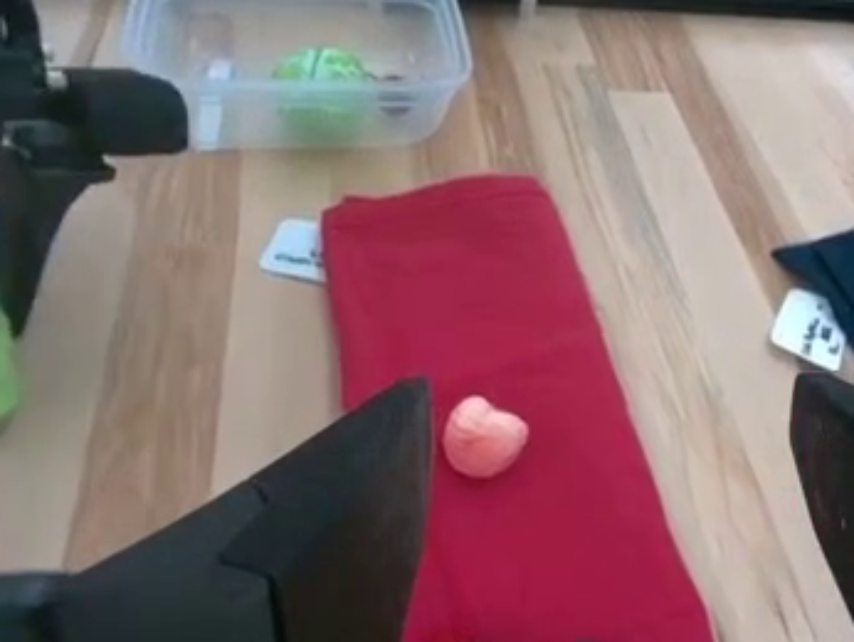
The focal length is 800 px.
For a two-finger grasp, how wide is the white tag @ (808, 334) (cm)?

Approximately 3.7cm.

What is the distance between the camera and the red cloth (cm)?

It's roughly 29.1cm from the lens.

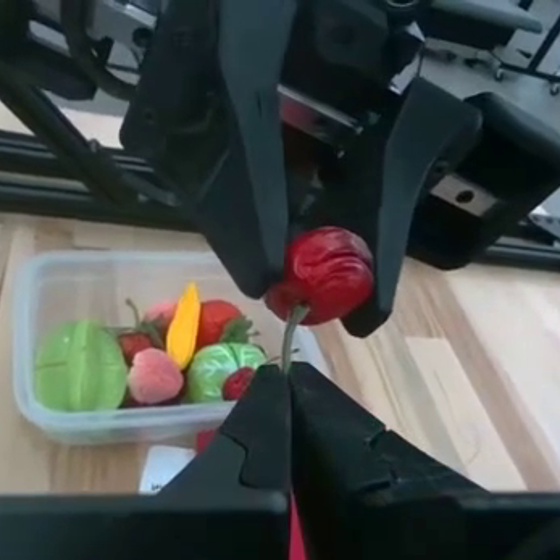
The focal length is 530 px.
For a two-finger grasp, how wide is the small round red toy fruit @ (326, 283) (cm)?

Approximately 2.0cm.

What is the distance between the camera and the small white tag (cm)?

It's roughly 29.9cm from the lens.

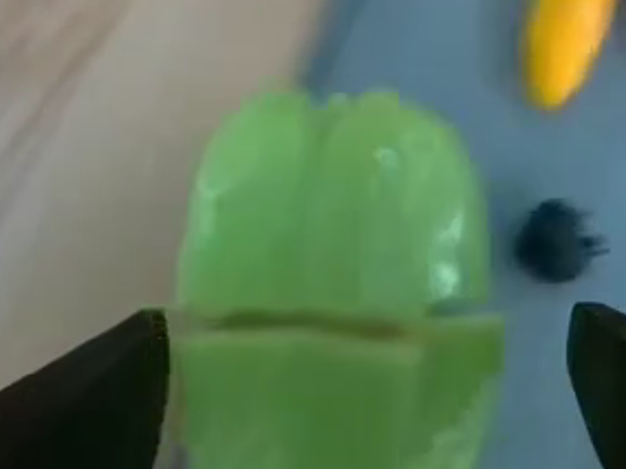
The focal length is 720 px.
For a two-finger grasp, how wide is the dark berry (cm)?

Approximately 1.4cm.

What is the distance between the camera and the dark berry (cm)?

It's roughly 13.4cm from the lens.

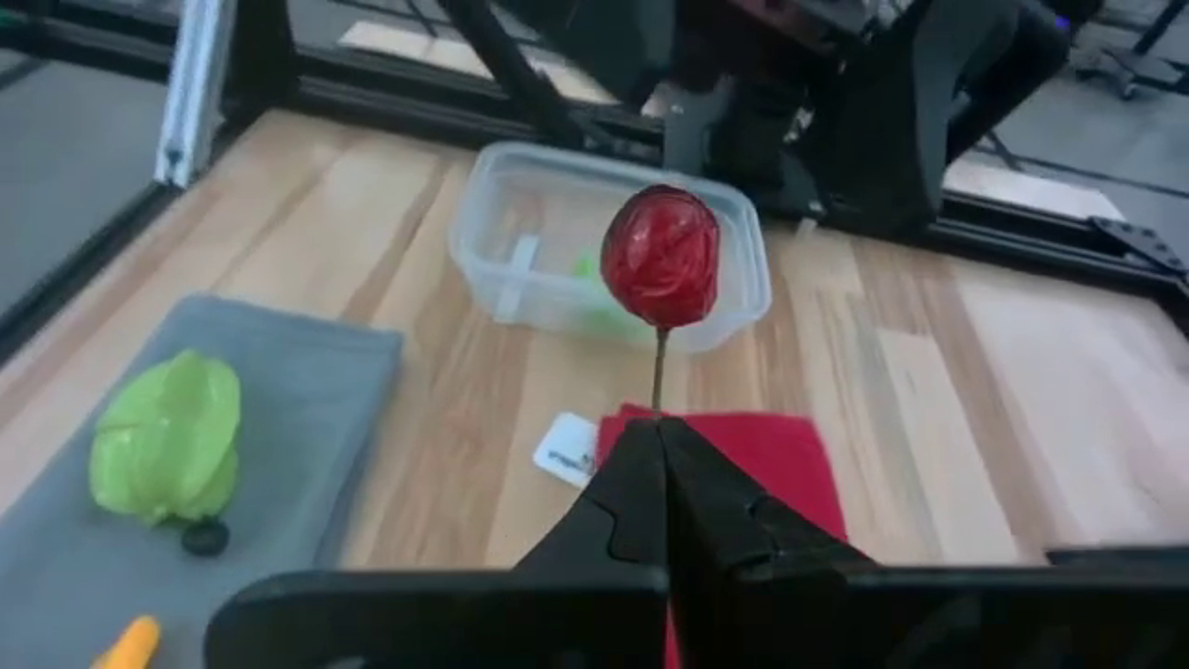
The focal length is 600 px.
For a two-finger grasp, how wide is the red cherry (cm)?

Approximately 2.0cm.

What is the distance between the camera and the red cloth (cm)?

It's roughly 30.3cm from the lens.

